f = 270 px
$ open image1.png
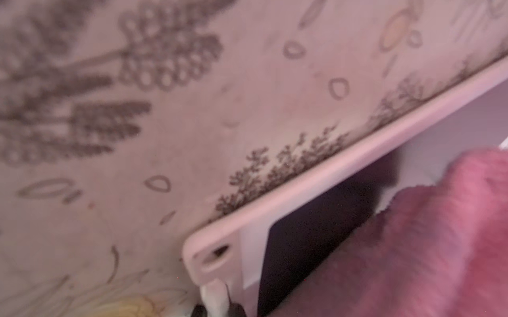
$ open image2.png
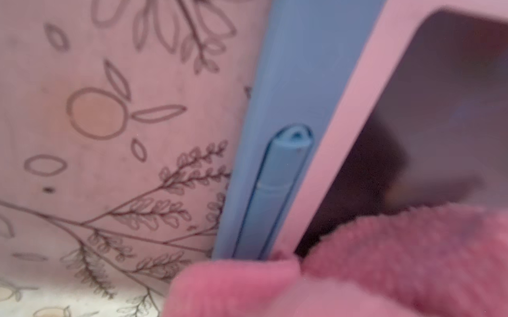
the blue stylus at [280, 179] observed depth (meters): 0.058
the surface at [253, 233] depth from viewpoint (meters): 0.067
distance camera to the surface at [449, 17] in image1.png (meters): 0.064
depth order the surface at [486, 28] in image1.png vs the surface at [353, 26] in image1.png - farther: surface at [486, 28] in image1.png
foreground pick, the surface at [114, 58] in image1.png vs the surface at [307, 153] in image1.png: surface at [114, 58] in image1.png
